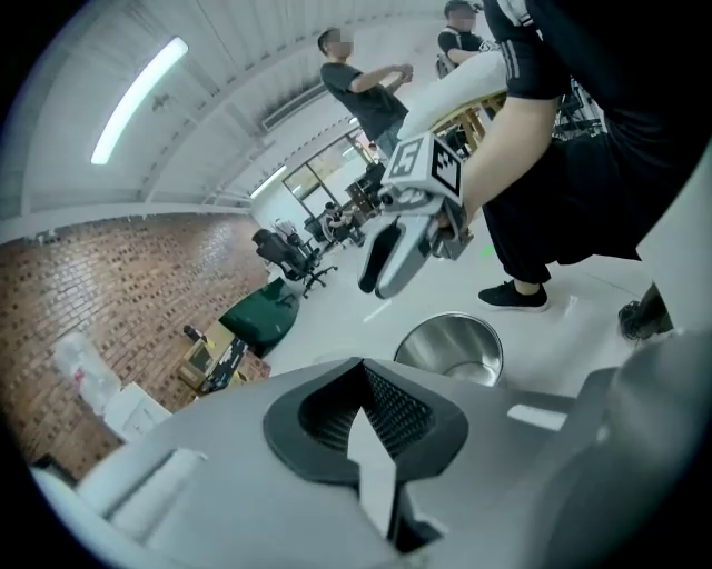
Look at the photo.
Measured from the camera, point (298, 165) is 4.226 meters away.
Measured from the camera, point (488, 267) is 0.757 meters away.
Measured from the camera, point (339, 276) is 2.315 meters away.
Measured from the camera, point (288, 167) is 4.200 meters away.
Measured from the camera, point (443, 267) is 1.018 meters away.
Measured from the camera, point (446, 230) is 0.193 meters away.
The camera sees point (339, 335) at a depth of 1.195 meters.
